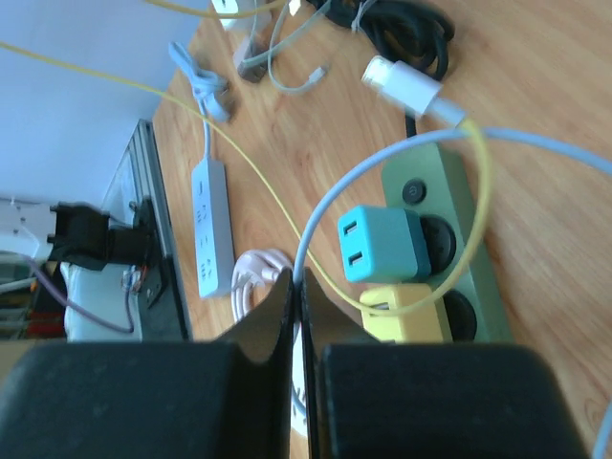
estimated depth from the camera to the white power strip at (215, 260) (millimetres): 411
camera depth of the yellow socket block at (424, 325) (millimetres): 184
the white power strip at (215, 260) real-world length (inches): 6.8
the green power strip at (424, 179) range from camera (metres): 0.231
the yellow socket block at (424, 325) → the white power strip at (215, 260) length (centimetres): 27.6
